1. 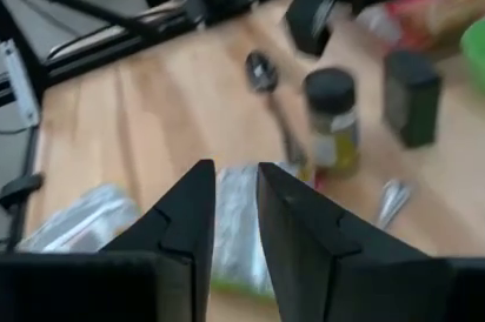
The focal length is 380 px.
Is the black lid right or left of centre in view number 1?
Right.

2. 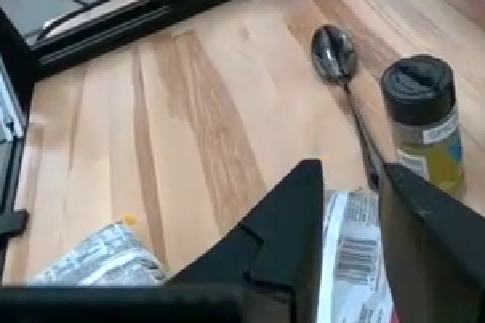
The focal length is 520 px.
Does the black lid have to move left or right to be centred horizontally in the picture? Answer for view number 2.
Left.

